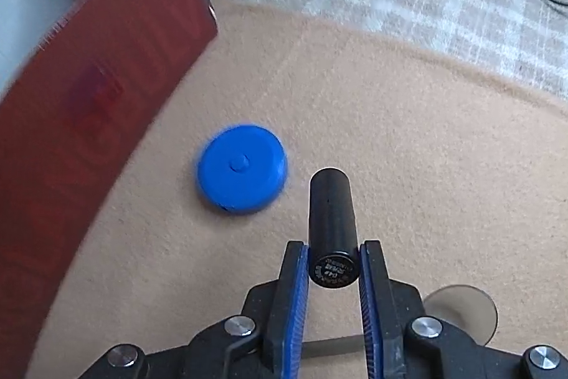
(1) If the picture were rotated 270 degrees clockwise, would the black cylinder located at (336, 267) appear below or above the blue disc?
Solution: Above
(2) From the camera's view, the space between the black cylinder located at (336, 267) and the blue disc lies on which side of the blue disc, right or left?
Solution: Right
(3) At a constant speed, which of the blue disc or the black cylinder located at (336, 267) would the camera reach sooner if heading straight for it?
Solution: The black cylinder
